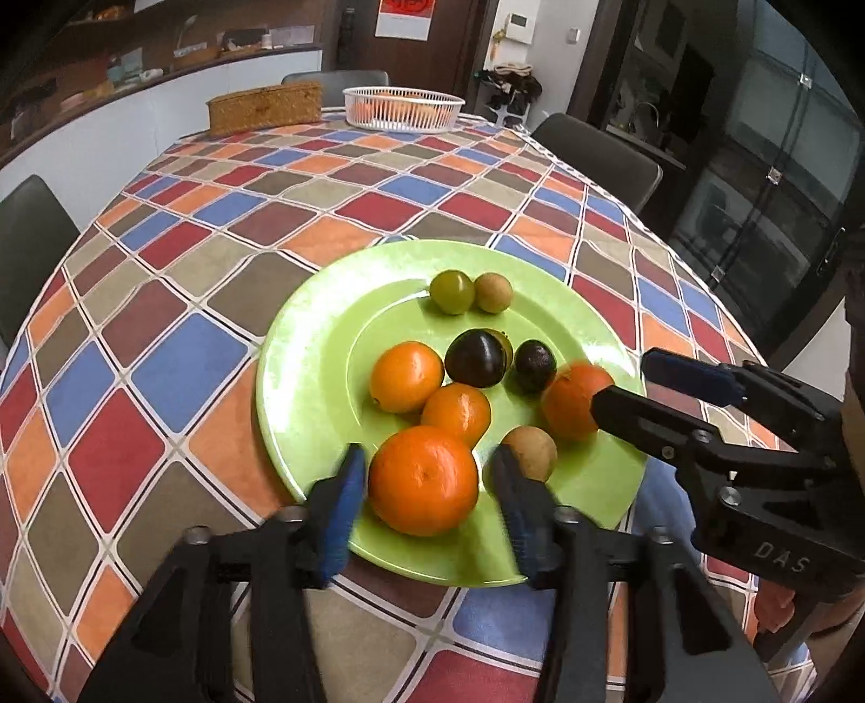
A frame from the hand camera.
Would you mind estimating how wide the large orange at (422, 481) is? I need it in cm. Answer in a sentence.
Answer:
My estimate is 3.6 cm.
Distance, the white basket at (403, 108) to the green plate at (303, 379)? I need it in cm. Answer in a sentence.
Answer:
The distance is about 59.9 cm.
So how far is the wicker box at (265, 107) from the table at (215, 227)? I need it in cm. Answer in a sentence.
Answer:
I get 47.3 cm.
